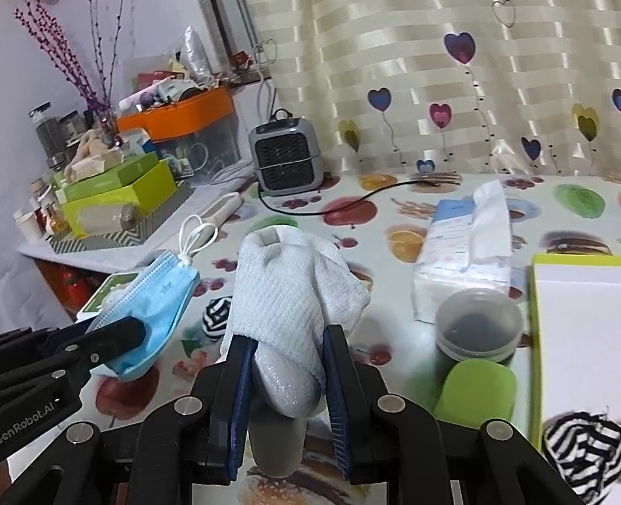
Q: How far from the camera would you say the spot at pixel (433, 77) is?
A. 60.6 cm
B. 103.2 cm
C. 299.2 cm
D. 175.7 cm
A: A
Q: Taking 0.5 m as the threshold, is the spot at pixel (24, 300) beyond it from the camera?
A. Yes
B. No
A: A
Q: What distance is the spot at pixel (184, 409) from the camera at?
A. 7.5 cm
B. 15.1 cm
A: A
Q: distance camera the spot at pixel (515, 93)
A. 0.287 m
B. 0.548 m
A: B
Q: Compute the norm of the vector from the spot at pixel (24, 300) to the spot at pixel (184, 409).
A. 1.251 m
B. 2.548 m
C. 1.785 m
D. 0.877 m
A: A
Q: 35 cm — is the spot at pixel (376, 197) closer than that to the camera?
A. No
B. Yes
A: A
